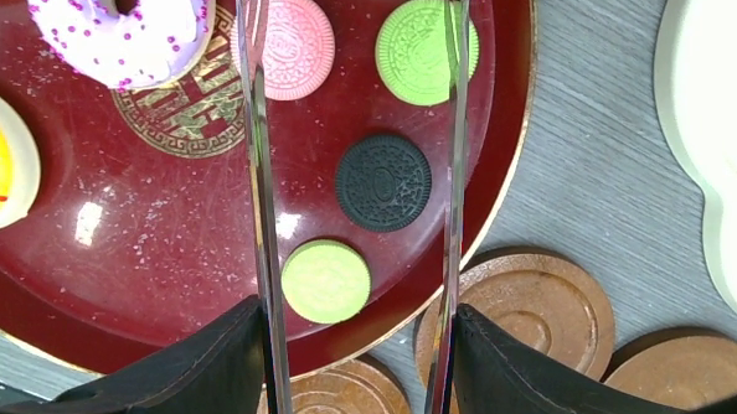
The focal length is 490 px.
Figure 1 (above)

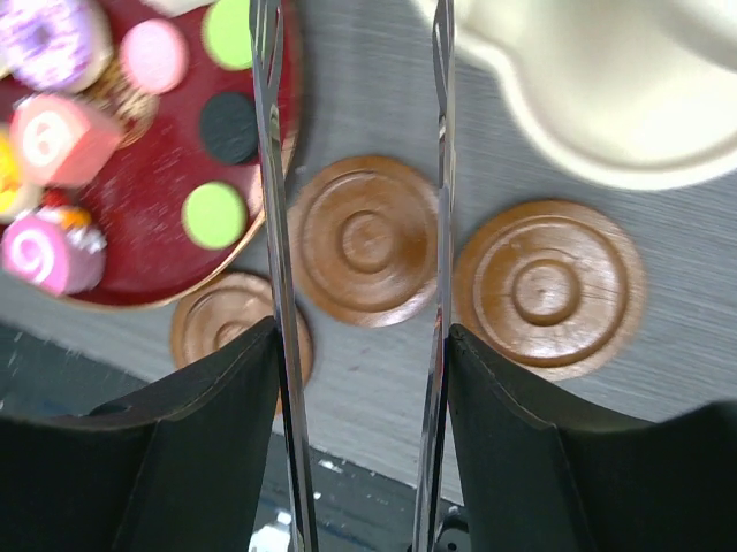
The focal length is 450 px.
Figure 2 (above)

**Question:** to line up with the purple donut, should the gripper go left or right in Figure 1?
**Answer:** left

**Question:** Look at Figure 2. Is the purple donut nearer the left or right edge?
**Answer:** left

